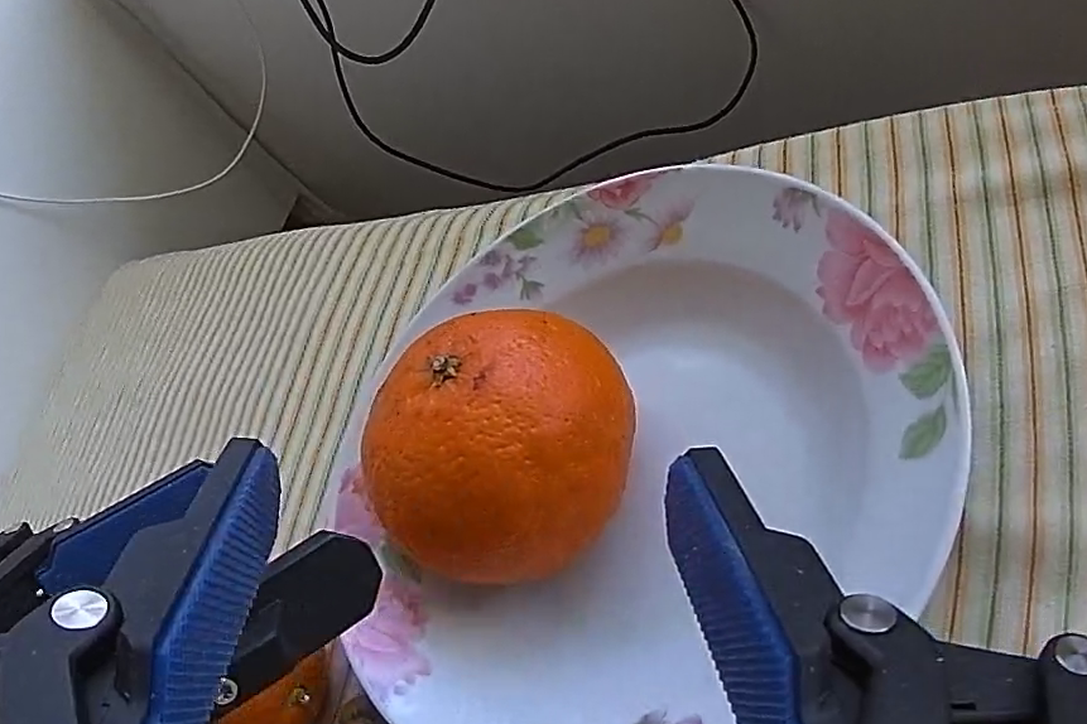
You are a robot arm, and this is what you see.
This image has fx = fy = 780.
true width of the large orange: 68 mm
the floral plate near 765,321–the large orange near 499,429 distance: 81 mm
